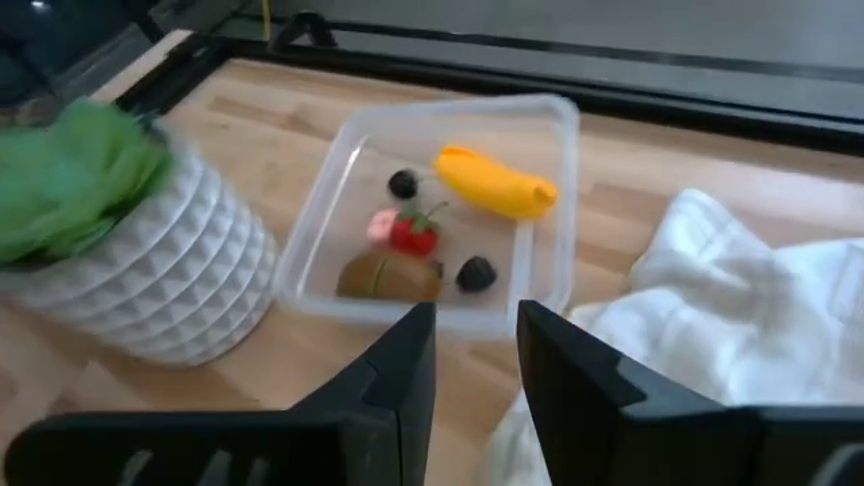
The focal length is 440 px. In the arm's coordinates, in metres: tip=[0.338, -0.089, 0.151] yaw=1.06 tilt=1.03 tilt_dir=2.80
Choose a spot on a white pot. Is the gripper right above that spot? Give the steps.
White pot: at (164, 290)
Where the gripper would land: (540, 452)
Error right in the picture ≈ -0.198 m
Error up in the picture ≈ 0.079 m
Picture right, in the arm's axes = (cos(yaw), sin(yaw)) = (cos(1.06), sin(1.06)) = (0.489, 0.872)
Picture up, in the arm's axes = (-sin(yaw), cos(yaw)) = (-0.872, 0.489)
Move = error right × picture right + error up × picture up = -0.198 × (0.489, 0.872) + 0.079 × (-0.872, 0.489) = (-0.166, -0.134) m
New position = tip + move = (0.338, -0.089) + (-0.166, -0.134) = (0.172, -0.223) m
Distance to move = √((-0.166)² + (-0.134)²) = 0.213 m
Lined up (within 0.02 m)? 0.213 ≥ 0.02, so no
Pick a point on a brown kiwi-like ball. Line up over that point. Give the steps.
Brown kiwi-like ball: at (385, 276)
Where the gripper would land: (540, 452)
Error right in the picture ≈ -0.076 m
Error up in the picture ≈ 0.092 m
Picture right, in the arm's axes = (cos(yaw), sin(yaw)) = (cos(1.06), sin(1.06)) = (0.489, 0.872)
Picture up, in the arm's axes = (-sin(yaw), cos(yaw)) = (-0.872, 0.489)
Move = error right × picture right + error up × picture up = -0.076 × (0.489, 0.872) + 0.092 × (-0.872, 0.489) = (-0.117, -0.021) m
New position = tip + move = (0.338, -0.089) + (-0.117, -0.021) = (0.221, -0.110) m
Distance to move = √((-0.117)² + (-0.021)²) = 0.119 m
Lined up before the move (within 0.02 m)? 0.119 ≥ 0.02, so no
